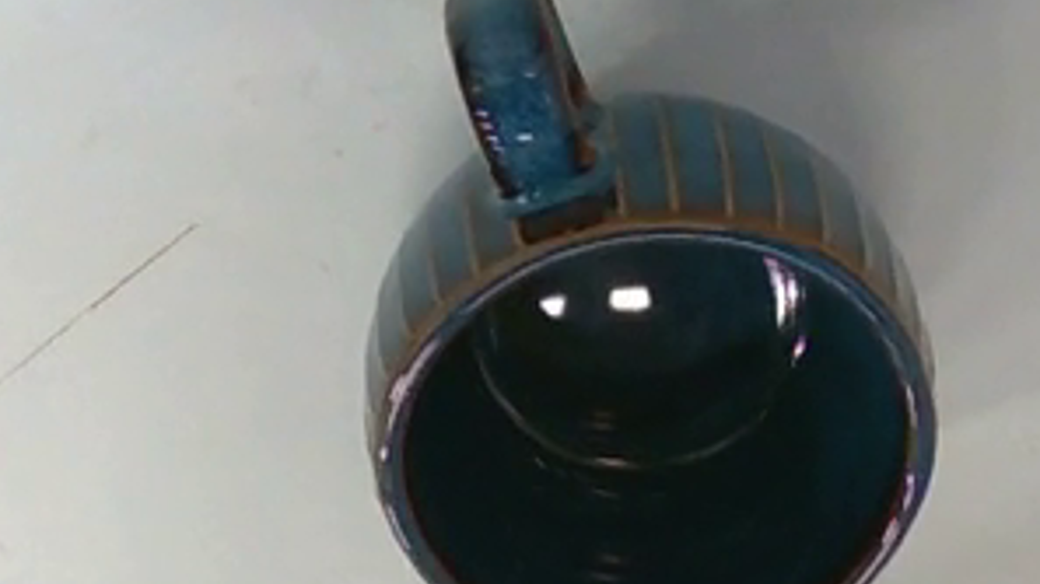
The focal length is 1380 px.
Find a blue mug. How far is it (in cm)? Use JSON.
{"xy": [656, 431], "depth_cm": 24.7}
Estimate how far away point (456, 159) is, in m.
0.235
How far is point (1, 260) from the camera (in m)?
0.246
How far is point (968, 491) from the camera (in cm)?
26.2
